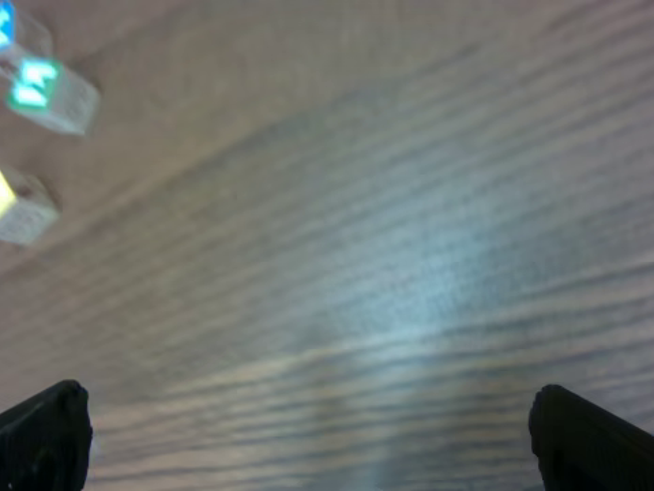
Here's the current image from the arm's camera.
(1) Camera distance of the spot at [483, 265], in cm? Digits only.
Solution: 19.3
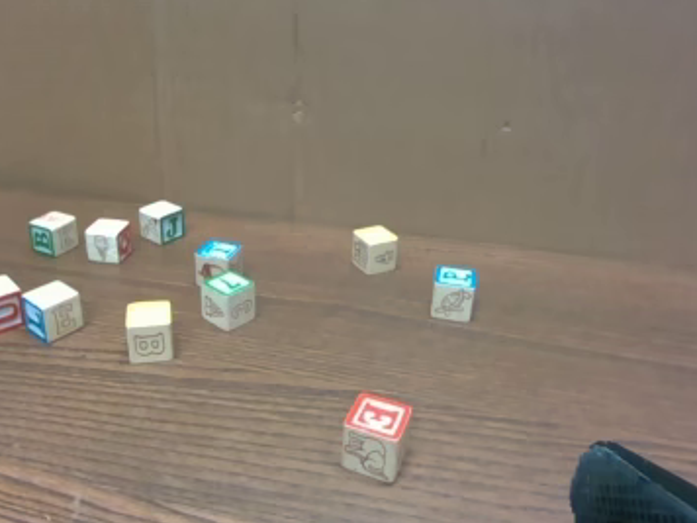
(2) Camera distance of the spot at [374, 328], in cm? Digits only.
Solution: 48.1
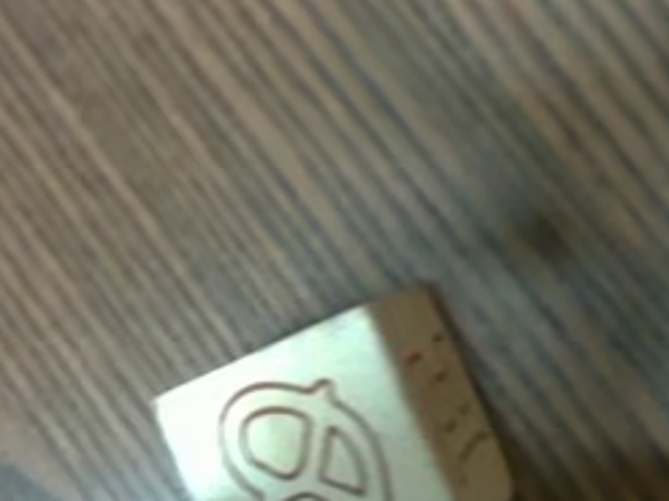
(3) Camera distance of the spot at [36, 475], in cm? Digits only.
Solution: 14.4
